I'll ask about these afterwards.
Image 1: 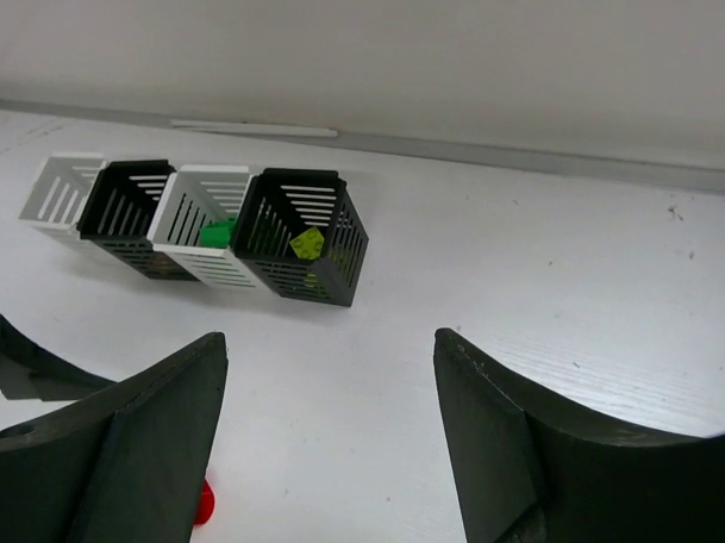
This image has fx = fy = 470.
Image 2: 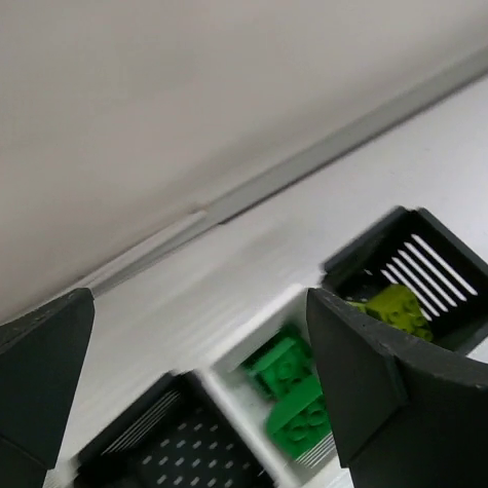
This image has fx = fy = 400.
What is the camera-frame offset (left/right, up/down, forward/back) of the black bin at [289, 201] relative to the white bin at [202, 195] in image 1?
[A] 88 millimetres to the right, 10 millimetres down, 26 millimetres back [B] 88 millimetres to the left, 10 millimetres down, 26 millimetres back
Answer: A
